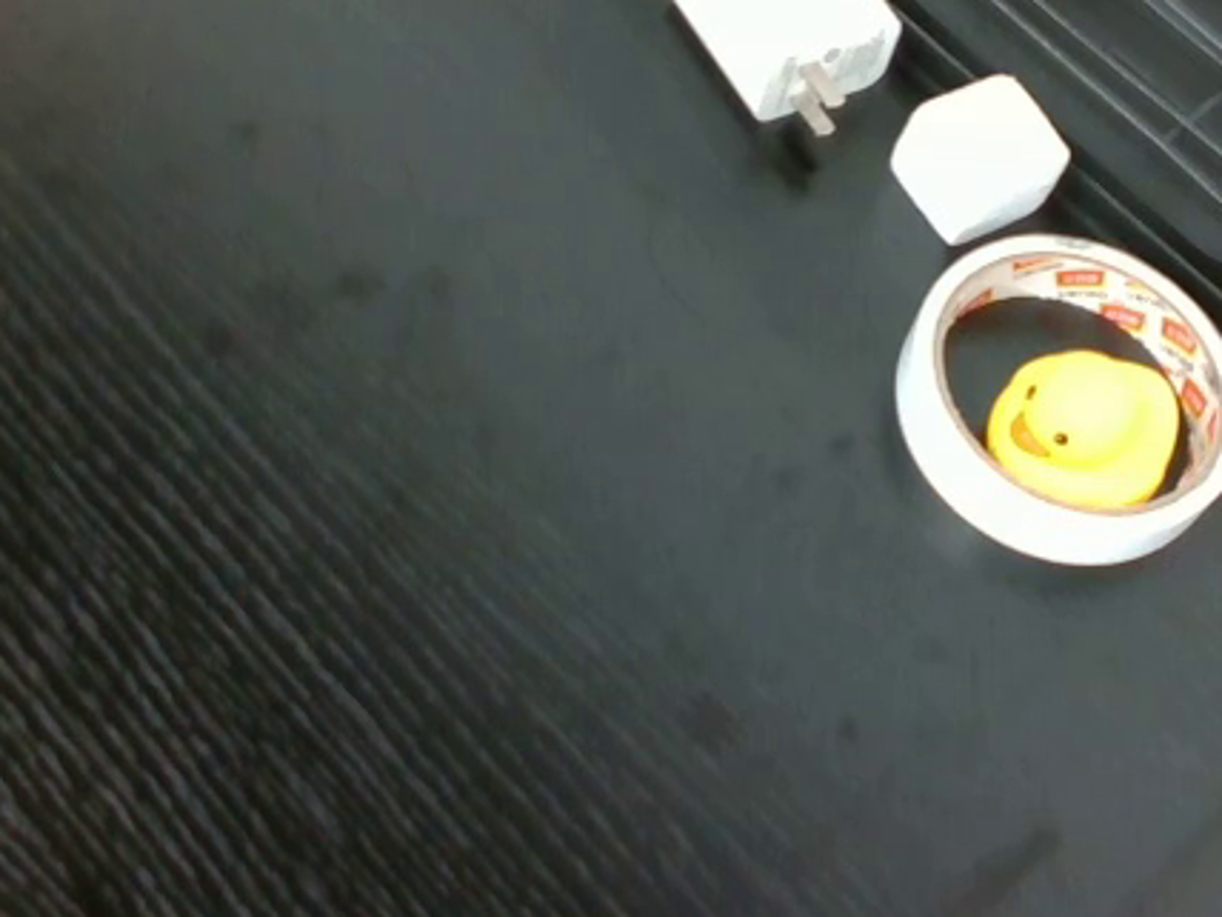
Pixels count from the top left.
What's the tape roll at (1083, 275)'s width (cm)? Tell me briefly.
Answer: The tape roll at (1083, 275) is approximately 9.1 cm in width.
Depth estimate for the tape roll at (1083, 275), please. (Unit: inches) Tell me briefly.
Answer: The camera is separated from the tape roll at (1083, 275) by 19.1 in.
